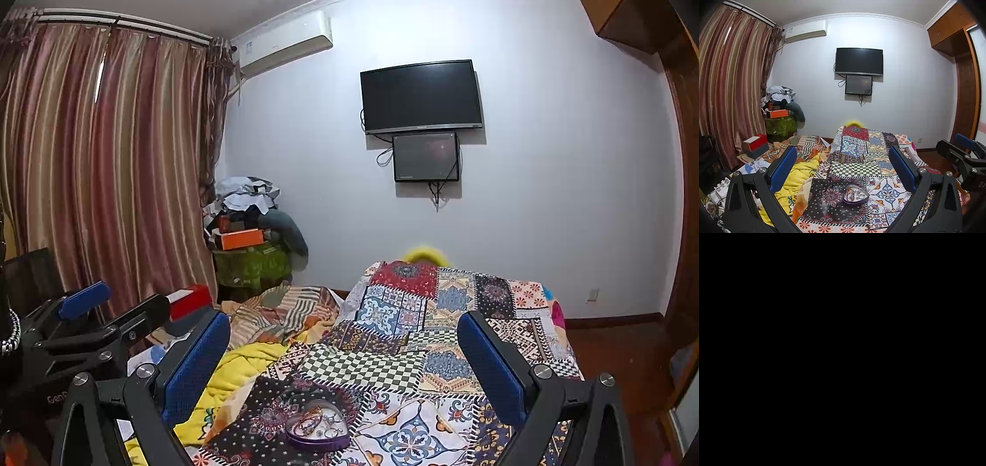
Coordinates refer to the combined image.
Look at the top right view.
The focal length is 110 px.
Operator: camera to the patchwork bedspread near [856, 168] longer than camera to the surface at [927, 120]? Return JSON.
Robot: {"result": false}
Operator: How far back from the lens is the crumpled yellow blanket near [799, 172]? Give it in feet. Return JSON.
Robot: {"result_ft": 1.7}
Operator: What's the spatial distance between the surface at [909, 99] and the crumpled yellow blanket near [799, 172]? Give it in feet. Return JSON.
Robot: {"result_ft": 5.8}
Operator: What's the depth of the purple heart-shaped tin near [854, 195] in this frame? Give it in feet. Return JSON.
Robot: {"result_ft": 1.1}
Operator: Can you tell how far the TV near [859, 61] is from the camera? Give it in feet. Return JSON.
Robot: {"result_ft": 5.0}
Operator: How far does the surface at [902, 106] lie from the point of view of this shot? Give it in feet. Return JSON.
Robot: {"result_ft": 5.2}
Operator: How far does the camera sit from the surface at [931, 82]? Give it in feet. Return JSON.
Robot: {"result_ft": 4.7}
